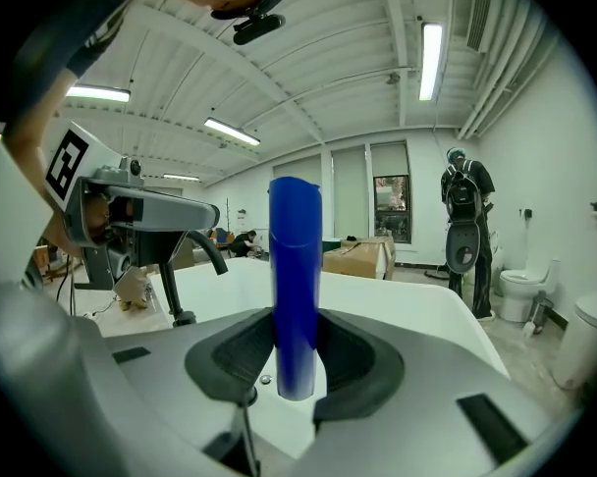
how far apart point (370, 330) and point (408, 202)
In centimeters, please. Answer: roughly 330.0 cm
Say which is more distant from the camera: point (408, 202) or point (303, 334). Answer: point (408, 202)
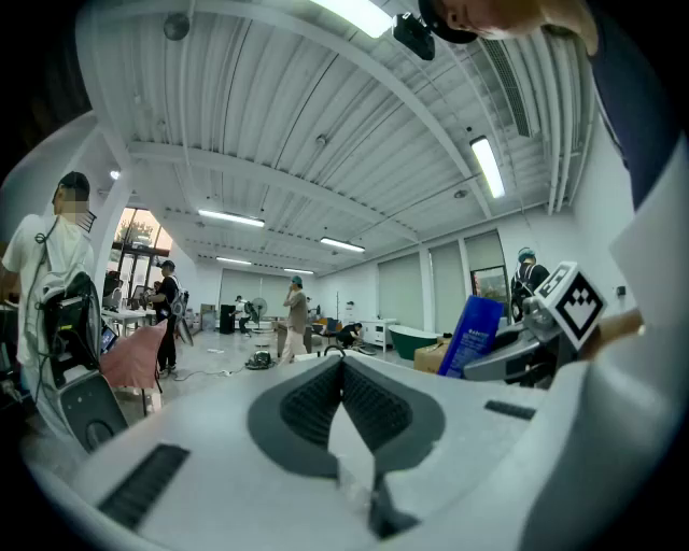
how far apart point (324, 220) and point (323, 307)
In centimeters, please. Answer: roughly 426.3 cm
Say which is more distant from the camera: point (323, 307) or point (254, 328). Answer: point (323, 307)
